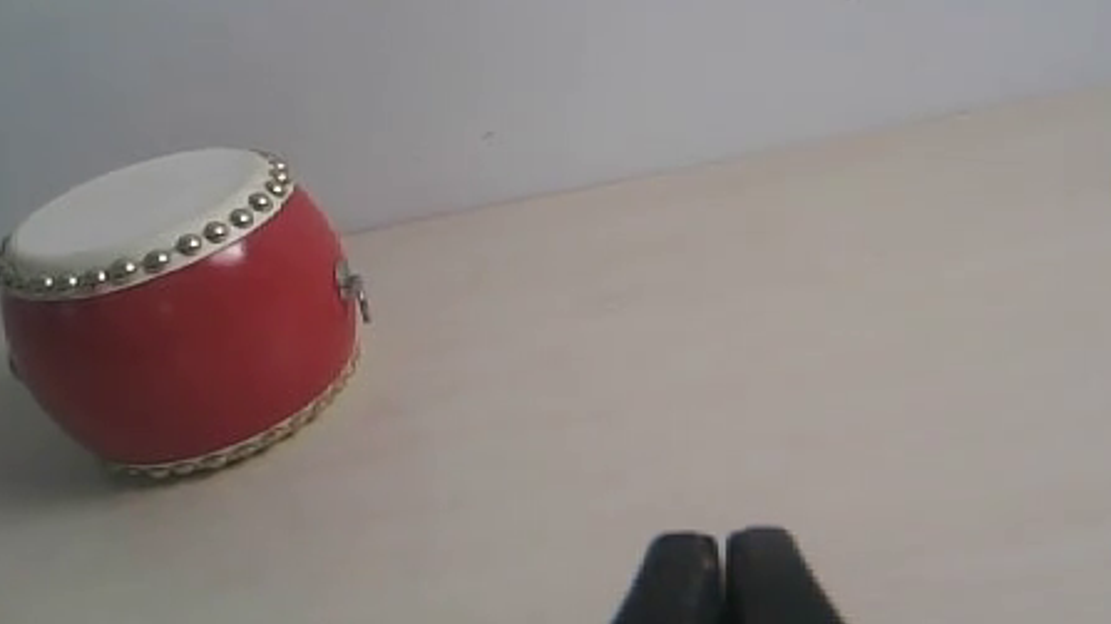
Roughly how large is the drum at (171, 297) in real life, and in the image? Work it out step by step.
Physical size ≈ 14.0 cm
Edges: (108, 175), (253, 453)
Size in pixels = √((253 − 108)² + (453 − 175)²) = 314 px
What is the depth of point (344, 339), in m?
0.54
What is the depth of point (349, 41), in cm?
65.8
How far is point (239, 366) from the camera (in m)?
0.49
